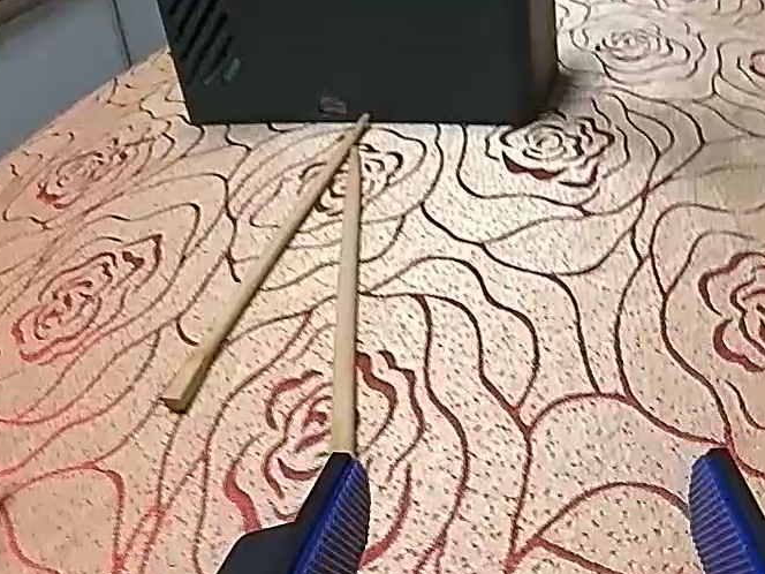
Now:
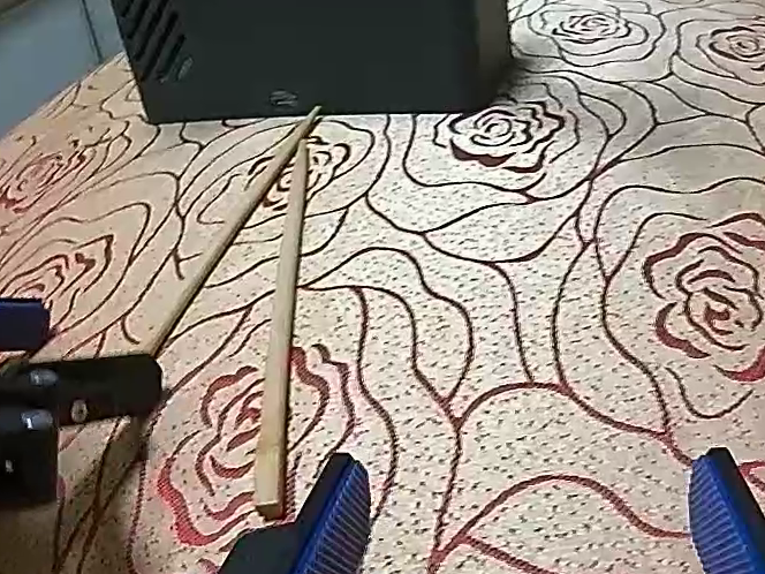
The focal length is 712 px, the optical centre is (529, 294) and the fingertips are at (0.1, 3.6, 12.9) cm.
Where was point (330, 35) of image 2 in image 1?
[383, 44]
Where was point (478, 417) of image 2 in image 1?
[547, 425]
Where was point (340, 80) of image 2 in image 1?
[391, 88]
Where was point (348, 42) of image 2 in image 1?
[402, 51]
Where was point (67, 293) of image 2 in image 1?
[116, 291]
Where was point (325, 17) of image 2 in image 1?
[379, 26]
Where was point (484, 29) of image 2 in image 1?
[537, 44]
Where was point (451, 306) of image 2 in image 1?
[514, 316]
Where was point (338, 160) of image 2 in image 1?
[390, 169]
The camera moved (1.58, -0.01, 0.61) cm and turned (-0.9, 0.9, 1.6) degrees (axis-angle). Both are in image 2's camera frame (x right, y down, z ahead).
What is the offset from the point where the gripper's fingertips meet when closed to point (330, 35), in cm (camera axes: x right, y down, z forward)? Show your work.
In image 1: (383, 44)
Lens distortion: too large to triangulate
Depth: about 31.2 cm
Right of the camera: about -9.4 cm
Down from the camera: about -12.3 cm
Offset = (right, down, depth) - fingertips = (-9.4, -12.3, 31.2) - (0.1, 3.6, 12.9) = (-9.5, -15.9, 18.3) cm
Between the fingers? no
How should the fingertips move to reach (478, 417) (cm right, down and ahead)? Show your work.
In image 1: (547, 425)
Lens distortion: small
With the camera's turn undone = (547, 425) rotated by (0.9, -0.9, -1.6) degrees = (539, 413)
Parallax in x = 539 - 478 = 61 px
Pixels from centre = 539 - 529 = 10 px
Depth = (focal length * move right - pixels from centre * move ahead) / parallax = (712 * 1.58 - 10 * 0.61) / 61 = (1124.96 - 6.1) / 61 = 1118.86 / 61 = 18.3 cm
Right of the camera = (x - centre x) * depth / focal length = (478 - 529) * 18.3 / 712 = -1.3 cm
Down from the camera = (y - centre y) * depth / focal length = (417 - 294) * 18.3 / 712 = 3.2 cm
Offset = (right, down, depth) - fingertips = (-1.3, 3.2, 18.3) - (0.1, 3.6, 12.9) = (-1.4, -0.4, 5.4) cm
Between the fingers? no
